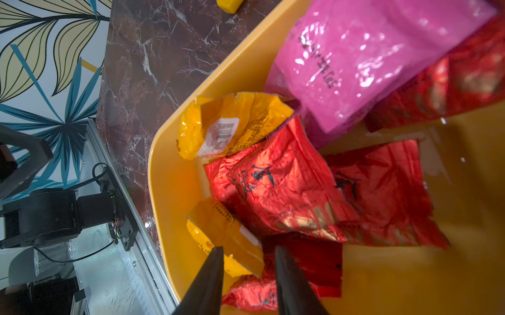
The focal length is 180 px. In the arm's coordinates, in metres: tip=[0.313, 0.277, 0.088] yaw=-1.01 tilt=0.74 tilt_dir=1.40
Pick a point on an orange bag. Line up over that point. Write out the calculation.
Orange bag: pixel (227, 231)
Spot straight below the gripper: (273, 236)
Error right in the image ≈ -0.022 m
Error up in the image ≈ 0.004 m
Image right, in the arm's axes = (cos(yaw), sin(yaw)) = (cos(-1.01), sin(-1.01)) = (0.532, -0.847)
Image up, in the arm's axes = (-sin(yaw), cos(yaw)) = (0.847, 0.532)
Move = error right × image right + error up × image up = -0.022 × (0.532, -0.847) + 0.004 × (0.847, 0.532) = (-0.008, 0.021) m
Goal = tip + move = (0.313, 0.277) + (-0.008, 0.021) = (0.305, 0.298) m
Distance to move = √((-0.008)² + 0.021²) = 0.022 m
Already lined up (within 0.02 m)? 0.022 ≥ 0.02, so no
